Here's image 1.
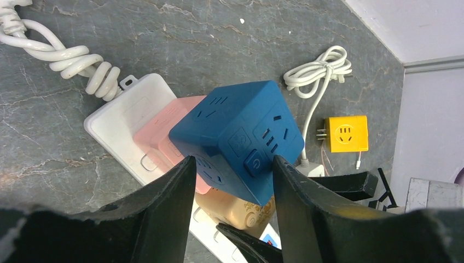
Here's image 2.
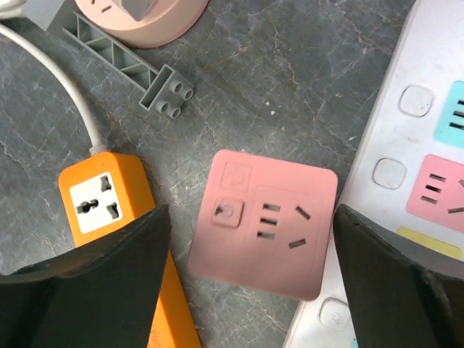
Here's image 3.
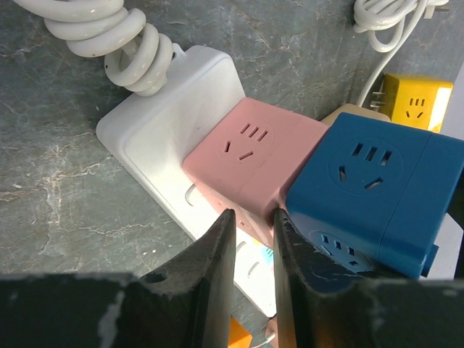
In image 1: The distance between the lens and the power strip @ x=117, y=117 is twenty centimetres.
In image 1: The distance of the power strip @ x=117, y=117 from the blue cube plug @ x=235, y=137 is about twelve centimetres.
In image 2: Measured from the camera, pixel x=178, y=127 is twenty-four centimetres away.
